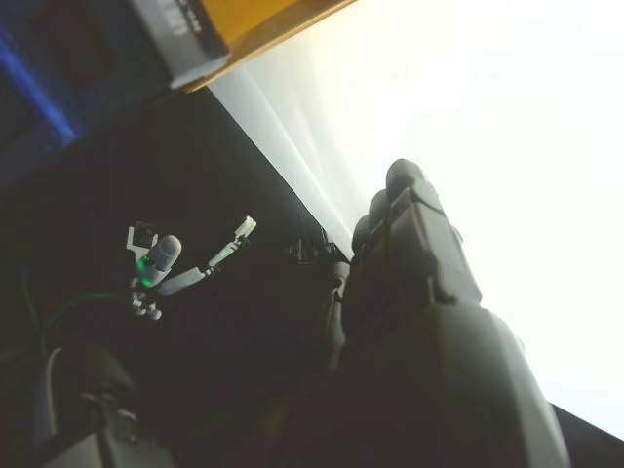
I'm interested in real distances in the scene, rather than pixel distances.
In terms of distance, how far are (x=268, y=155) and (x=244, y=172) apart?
5.0cm

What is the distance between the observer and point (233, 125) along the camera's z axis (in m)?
0.523

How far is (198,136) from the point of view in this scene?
1.691 feet

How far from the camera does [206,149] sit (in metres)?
0.522

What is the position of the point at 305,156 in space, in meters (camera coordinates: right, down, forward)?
(-0.049, -0.161, 0.556)

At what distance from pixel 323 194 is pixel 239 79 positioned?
0.226m

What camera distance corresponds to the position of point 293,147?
551mm

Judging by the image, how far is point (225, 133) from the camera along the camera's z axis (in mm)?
523

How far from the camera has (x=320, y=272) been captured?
60.6 cm

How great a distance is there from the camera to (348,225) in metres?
0.604

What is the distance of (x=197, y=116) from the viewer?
1.667ft

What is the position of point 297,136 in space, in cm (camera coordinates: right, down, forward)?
(-6.0, -18.9, 54.0)

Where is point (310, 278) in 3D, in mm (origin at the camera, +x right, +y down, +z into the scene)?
(-44, 55, 603)

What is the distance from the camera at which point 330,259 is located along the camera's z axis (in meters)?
0.611
